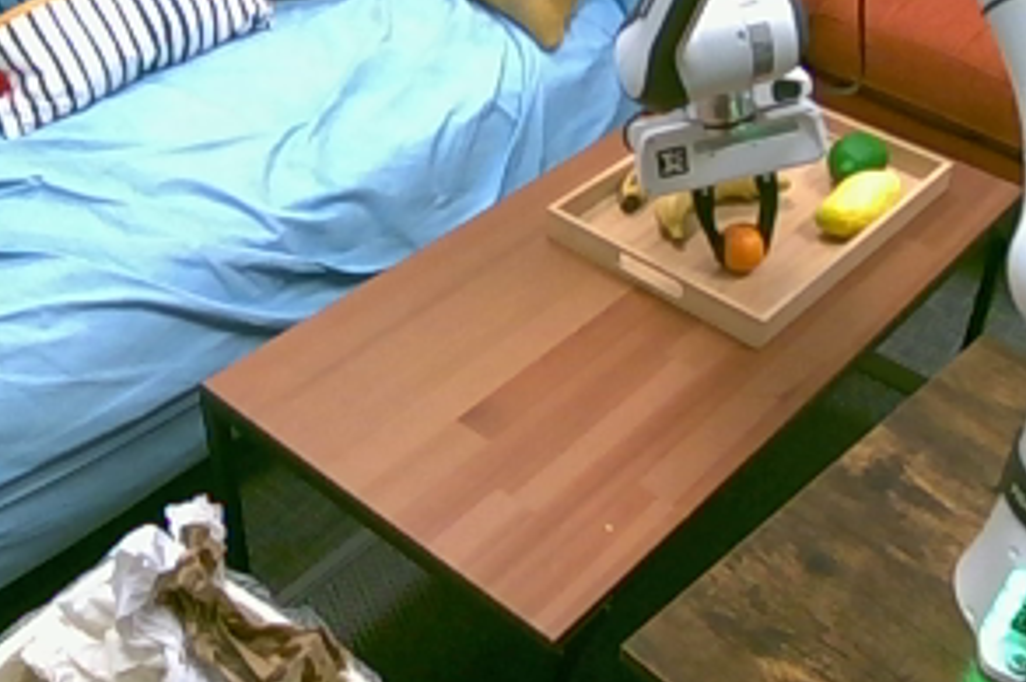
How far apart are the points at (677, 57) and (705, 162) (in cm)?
22.8
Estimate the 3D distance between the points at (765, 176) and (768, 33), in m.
0.228
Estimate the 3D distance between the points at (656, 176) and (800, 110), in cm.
15.9
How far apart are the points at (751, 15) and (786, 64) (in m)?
0.062
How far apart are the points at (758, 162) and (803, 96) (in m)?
0.083
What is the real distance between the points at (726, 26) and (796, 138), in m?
0.221
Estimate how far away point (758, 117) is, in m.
1.410
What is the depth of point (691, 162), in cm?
142.6
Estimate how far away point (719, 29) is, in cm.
124.9
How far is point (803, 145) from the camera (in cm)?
142.8
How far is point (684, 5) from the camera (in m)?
1.171
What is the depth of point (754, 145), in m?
1.424
